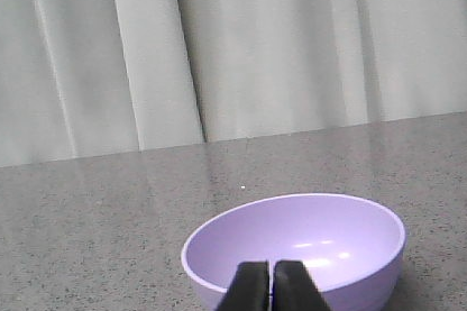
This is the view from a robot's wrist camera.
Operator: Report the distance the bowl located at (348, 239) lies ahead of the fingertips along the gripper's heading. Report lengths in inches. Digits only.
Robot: 9.0
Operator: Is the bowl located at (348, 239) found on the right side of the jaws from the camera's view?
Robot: Yes
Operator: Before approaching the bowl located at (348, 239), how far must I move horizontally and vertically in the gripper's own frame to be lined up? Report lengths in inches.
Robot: right by 2.1, down by 4.4
